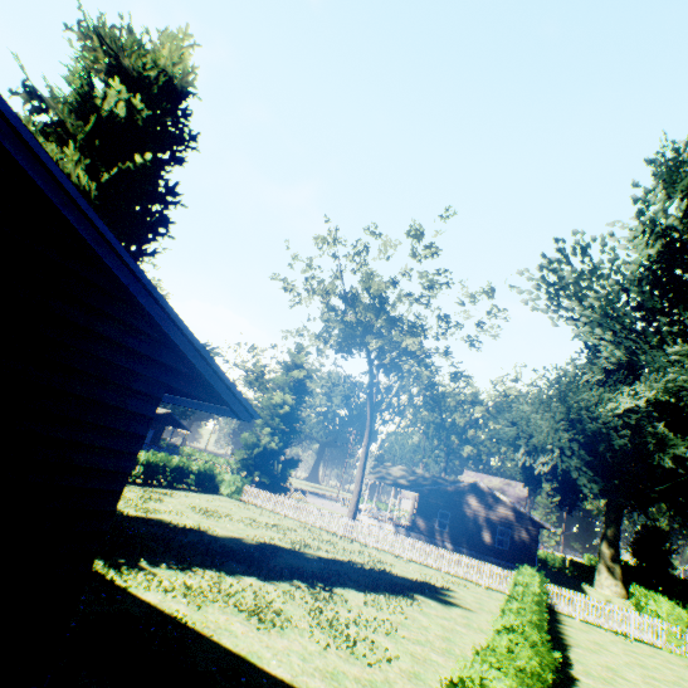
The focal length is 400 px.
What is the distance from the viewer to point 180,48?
17246 millimetres

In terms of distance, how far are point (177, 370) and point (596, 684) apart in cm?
1600

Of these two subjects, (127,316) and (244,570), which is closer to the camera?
(127,316)

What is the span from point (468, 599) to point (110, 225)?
75.7 ft

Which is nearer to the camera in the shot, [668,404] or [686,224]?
[686,224]

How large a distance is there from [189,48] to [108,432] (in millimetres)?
18531

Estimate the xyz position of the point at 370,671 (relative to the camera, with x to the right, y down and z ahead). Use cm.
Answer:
(62, 762, 911)

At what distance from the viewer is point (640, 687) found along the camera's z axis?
1302 cm

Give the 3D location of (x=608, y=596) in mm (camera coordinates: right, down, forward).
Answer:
(22531, 21634, 33084)

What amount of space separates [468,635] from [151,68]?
25.7 meters

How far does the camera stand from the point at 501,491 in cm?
6995

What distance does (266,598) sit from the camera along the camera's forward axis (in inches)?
476

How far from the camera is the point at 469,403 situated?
186 feet

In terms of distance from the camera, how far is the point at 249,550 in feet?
56.9

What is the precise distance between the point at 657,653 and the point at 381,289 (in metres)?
24.5

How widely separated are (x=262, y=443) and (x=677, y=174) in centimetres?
3634

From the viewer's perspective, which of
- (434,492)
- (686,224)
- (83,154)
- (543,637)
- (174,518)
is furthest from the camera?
(434,492)

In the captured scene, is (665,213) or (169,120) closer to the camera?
(665,213)

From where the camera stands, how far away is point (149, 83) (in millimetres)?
17933

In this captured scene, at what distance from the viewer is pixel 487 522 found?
33.2 metres

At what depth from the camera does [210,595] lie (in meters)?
11.1

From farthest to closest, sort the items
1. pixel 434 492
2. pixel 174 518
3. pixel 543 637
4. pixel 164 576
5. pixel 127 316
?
pixel 434 492 > pixel 174 518 > pixel 164 576 > pixel 543 637 > pixel 127 316

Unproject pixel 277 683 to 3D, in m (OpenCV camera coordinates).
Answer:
(-1.28, 6.56, 7.59)
